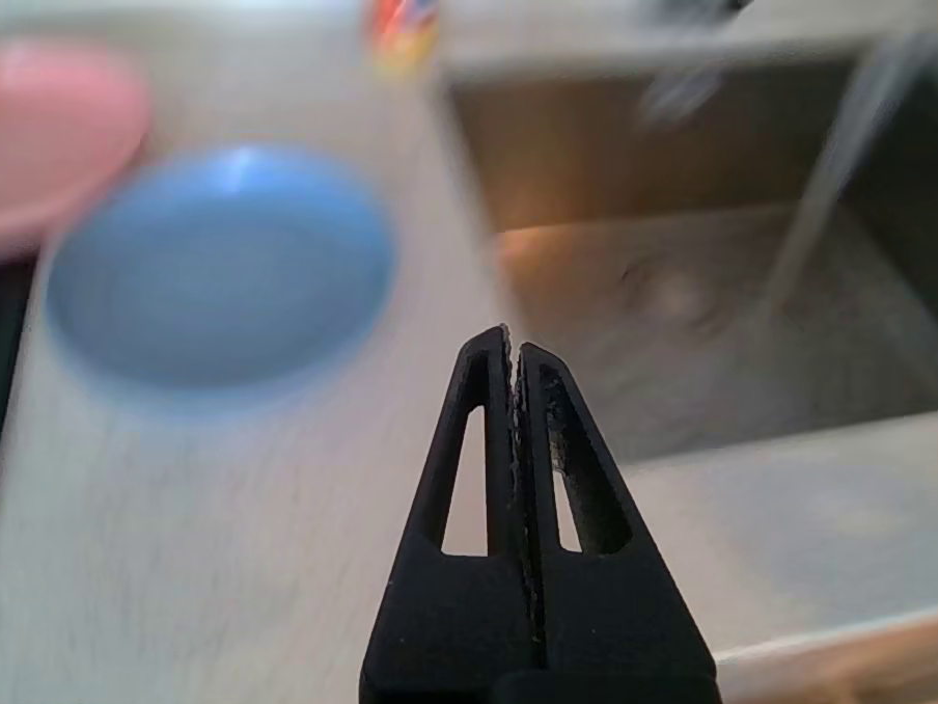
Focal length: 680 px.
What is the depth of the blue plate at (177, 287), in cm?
39.2
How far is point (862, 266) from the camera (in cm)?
76.8
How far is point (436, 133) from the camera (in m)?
0.525
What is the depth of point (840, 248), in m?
0.782
